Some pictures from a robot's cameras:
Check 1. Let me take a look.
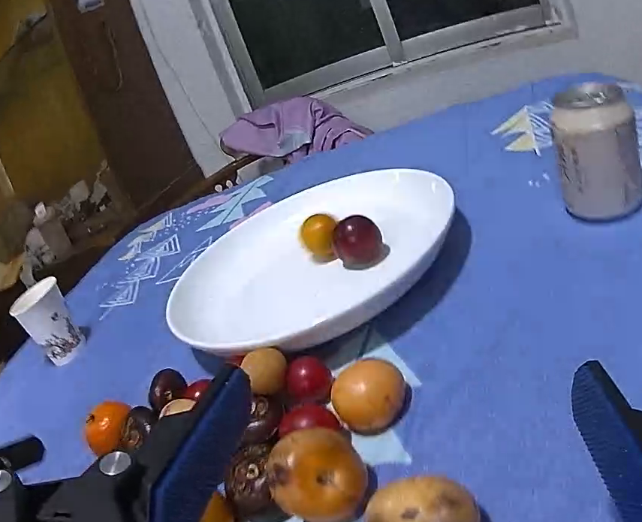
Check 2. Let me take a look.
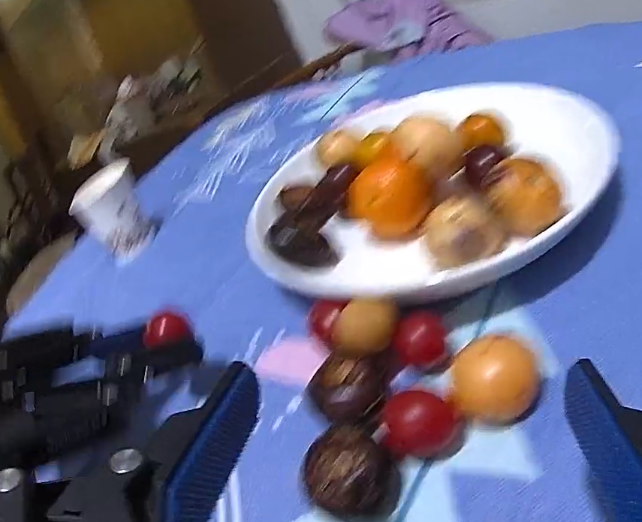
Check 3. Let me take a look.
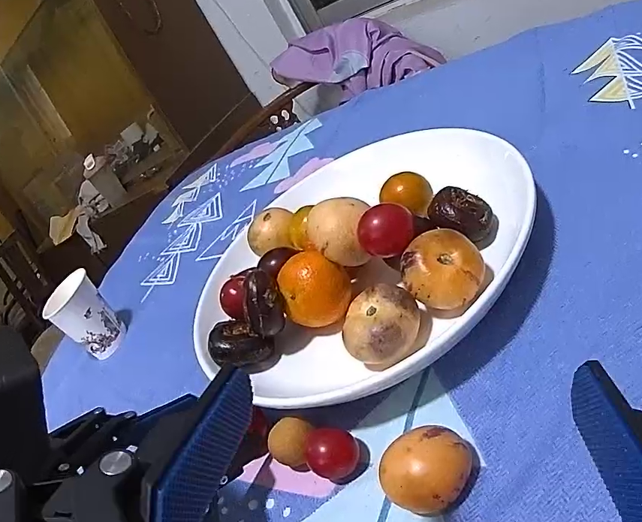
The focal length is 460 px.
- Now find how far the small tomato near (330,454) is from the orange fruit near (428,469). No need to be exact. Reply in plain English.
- Approximately 55 mm.
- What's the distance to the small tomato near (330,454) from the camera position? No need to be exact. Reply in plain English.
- 209 mm.
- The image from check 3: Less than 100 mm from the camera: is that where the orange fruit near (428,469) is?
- No
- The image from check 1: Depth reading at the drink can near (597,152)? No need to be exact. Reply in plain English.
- I'd say 259 mm.
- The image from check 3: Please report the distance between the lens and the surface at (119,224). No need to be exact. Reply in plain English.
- Roughly 1405 mm from the viewpoint.
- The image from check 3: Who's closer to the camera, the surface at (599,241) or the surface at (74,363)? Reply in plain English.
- The surface at (599,241) sits closer.
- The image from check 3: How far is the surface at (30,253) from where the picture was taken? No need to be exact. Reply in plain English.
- I'd estimate 1758 mm.
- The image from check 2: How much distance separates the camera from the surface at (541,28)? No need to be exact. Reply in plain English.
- I'd say 1122 mm.
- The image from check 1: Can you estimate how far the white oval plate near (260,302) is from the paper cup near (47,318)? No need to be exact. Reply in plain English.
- My estimate is 272 mm.
